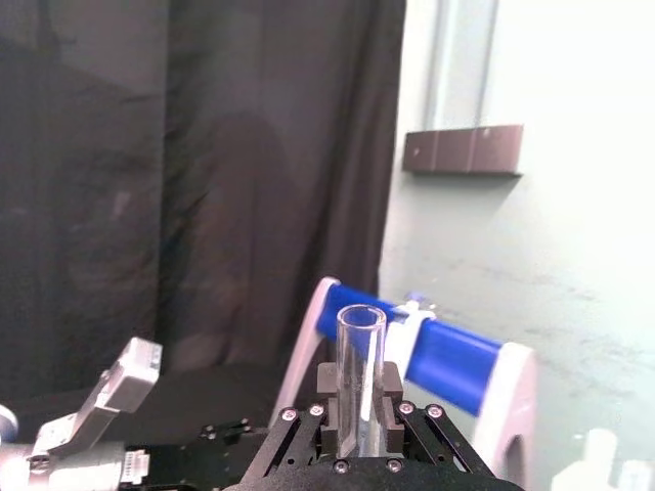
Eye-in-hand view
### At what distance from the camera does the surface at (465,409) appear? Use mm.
The surface at (465,409) is at a depth of 371mm.

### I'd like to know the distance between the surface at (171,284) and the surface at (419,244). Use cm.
Measured point to point, the surface at (171,284) and the surface at (419,244) are 54.2cm apart.

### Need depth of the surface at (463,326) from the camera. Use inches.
The estimated depth of the surface at (463,326) from the camera is 33.1in.

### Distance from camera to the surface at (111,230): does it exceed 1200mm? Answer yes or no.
No.

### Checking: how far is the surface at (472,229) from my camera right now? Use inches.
From where the picture was taken, the surface at (472,229) is about 32.8in away.

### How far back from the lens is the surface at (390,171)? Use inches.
The surface at (390,171) appears at a camera distance of 37.4in.

